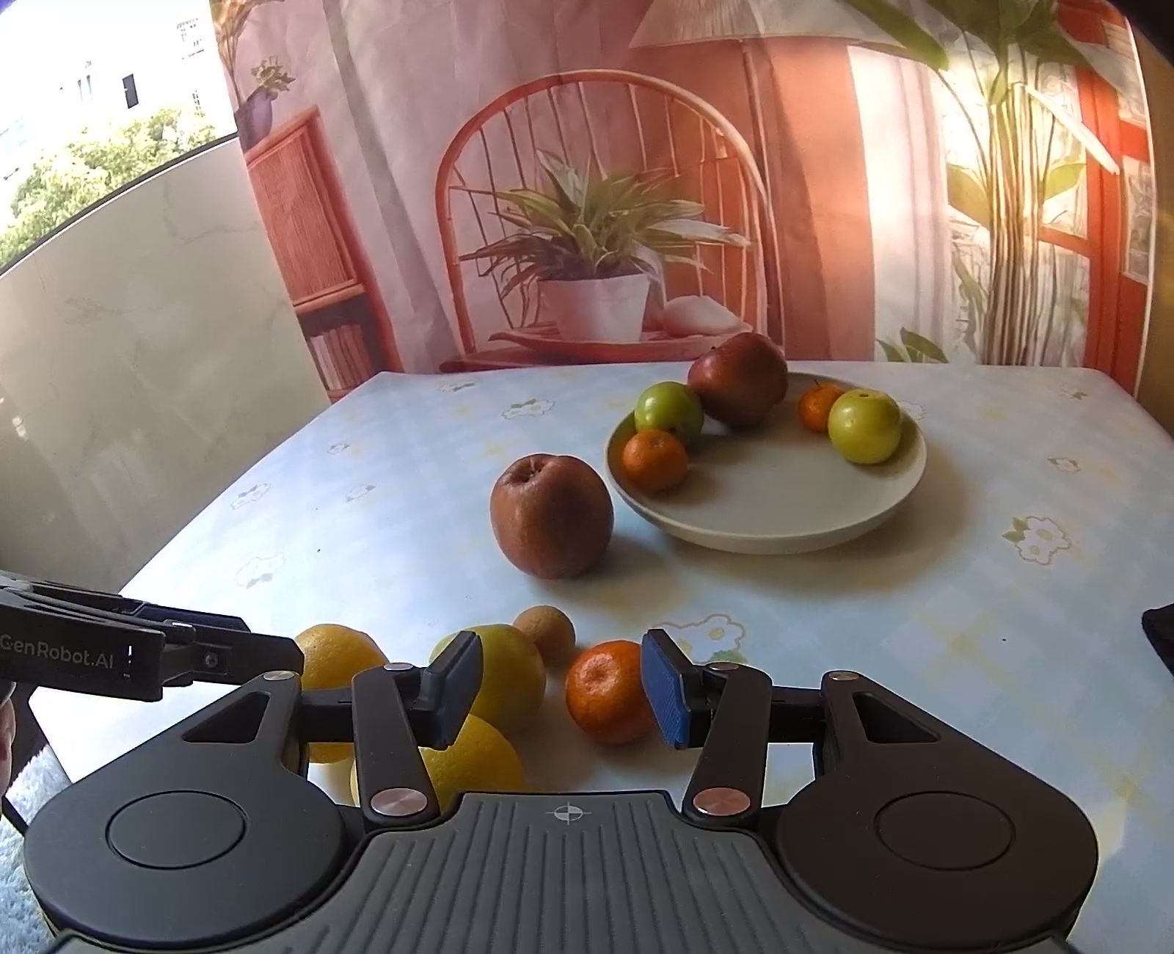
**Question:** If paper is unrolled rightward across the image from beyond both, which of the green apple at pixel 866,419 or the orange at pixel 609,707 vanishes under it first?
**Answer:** The orange

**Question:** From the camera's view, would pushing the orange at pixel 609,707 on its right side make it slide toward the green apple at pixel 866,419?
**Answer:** No

